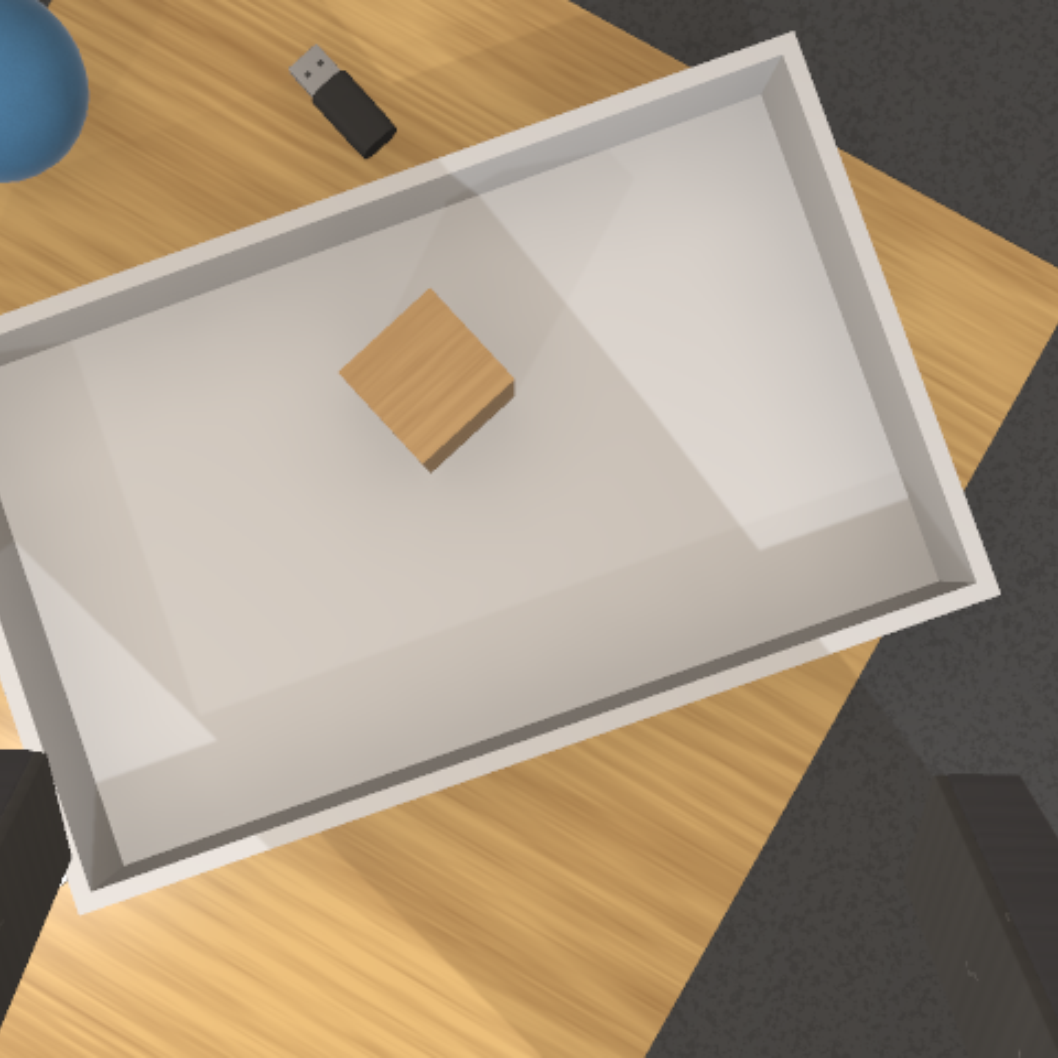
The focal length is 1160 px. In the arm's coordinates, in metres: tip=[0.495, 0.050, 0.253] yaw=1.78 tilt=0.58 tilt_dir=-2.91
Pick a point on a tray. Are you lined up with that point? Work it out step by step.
Tray: pixel (488, 594)
Where the gripper would land: (500, 644)
Error right in the image: about -0.004 m
Error up in the image: about 0.016 m
Image right, in the arm's axes = (cos(yaw), sin(yaw)) = (cos(1.78), sin(1.78)) = (-0.208, 0.978)
Image up, in the arm's axes = (-sin(yaw), cos(yaw)) = (-0.978, -0.208)
Move = error right * image right + error up * image up = -0.004 * (-0.208, 0.978) + 0.016 * (-0.978, -0.208) = (-0.015, -0.007) m
New position = tip + move = (0.495, 0.050) + (-0.015, -0.007) = (0.480, 0.043) m
Length of the move = sqrt((-0.015)^2 + (-0.007)^2) = 0.017 m
Lined up (within 0.02 m)? 0.017 < 0.02, so yes
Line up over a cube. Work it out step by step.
Cube: pixel (430, 380)
Where the gripper would land: (500, 644)
Error right in the image: about -0.021 m
Error up in the image: about 0.077 m
Image right, in the arm's axes = (cos(yaw), sin(yaw)) = (cos(1.78), sin(1.78)) = (-0.208, 0.978)
Image up, in the arm's axes = (-sin(yaw), cos(yaw)) = (-0.978, -0.208)
Move = error right * image right + error up * image up = -0.021 * (-0.208, 0.978) + 0.077 * (-0.978, -0.208) = (-0.071, -0.037) m
New position = tip + move = (0.495, 0.050) + (-0.071, -0.037) = (0.424, 0.013) m
Length of the move = sqrt((-0.071)^2 + (-0.037)^2) = 0.080 m
Lined up before the move (within 0.02 m)? 0.080 >= 0.02, so no
